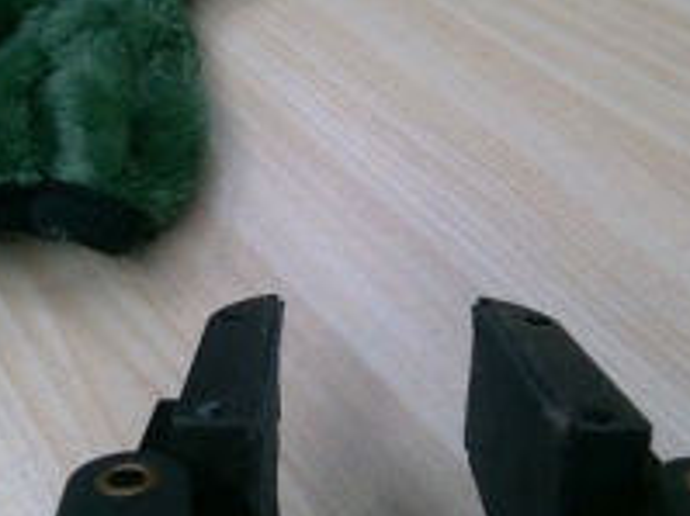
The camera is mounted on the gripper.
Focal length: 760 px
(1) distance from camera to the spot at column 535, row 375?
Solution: 7.9 centimetres
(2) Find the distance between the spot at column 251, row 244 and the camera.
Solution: 16.0 centimetres
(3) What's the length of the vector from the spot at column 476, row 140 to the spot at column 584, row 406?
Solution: 10.7 centimetres
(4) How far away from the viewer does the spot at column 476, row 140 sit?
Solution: 17.2 centimetres
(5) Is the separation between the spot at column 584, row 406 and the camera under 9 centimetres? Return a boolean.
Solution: True
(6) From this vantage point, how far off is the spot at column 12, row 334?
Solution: 15.0 centimetres
